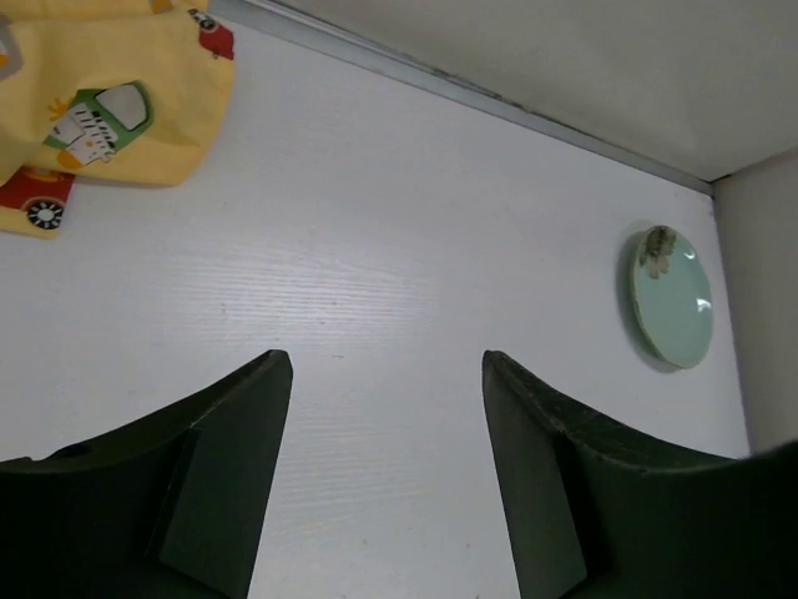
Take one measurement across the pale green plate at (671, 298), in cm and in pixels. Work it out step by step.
Real size ≈ 19.7 cm
Opposite edges: (658, 227), (686, 367)
Size in the image = √((686 - 658)² + (367 - 227)²) = 143 px
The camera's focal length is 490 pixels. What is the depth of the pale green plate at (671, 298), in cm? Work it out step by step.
Depth = focal length · real size / size in the image = 490 · 19.7 / 143 = 67.5 cm
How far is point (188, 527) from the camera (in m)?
0.08
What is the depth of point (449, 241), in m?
0.48
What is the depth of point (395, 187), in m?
0.46
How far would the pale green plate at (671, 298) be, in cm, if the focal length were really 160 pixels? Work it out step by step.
Depth = focal length · real size / size in the image = 160 · 19.7 / 143 = 22.0 cm
